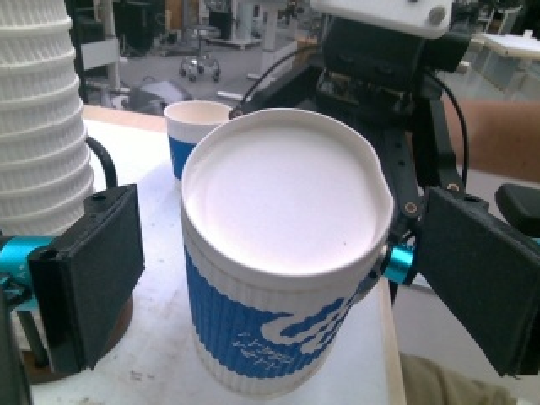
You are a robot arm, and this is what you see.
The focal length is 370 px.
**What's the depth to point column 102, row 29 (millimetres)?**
Roughly 2491mm.

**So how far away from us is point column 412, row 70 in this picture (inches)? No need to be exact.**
Around 6in.

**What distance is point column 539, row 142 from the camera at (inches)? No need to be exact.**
Close to 11in.

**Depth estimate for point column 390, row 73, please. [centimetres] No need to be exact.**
It's about 16cm away.

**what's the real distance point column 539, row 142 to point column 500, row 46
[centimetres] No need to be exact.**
It's about 289cm.

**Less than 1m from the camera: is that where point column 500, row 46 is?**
Nope.

